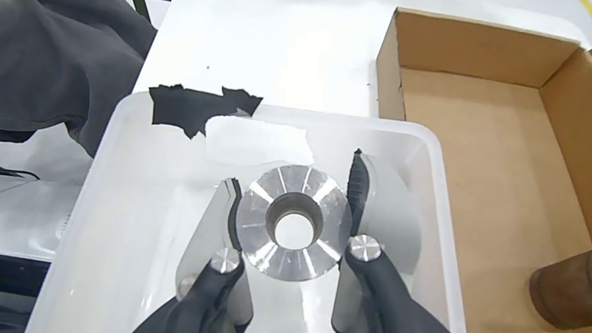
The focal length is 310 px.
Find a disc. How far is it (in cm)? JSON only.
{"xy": [321, 201], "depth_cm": 11.3}
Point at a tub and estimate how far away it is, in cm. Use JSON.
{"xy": [342, 129], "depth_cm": 19.5}
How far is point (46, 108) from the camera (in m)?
0.400
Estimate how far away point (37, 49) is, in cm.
35.8
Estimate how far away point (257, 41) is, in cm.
36.3
